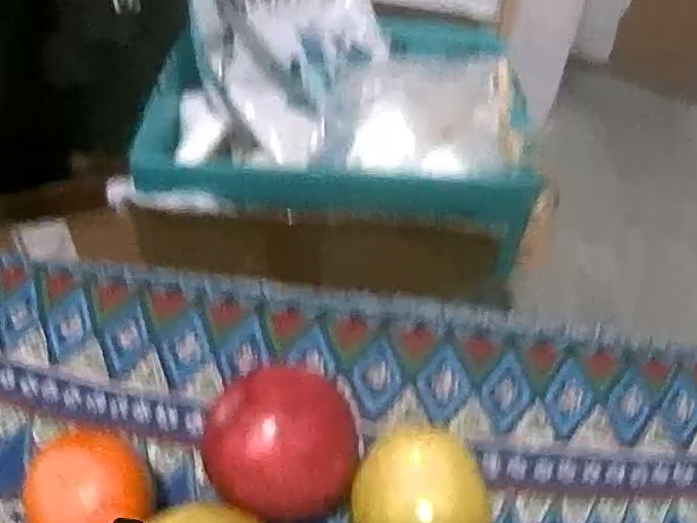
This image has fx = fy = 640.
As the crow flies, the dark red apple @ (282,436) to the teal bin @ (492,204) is 0.335 m.
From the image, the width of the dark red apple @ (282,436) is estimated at 0.068 m.
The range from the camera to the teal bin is 0.525 m.
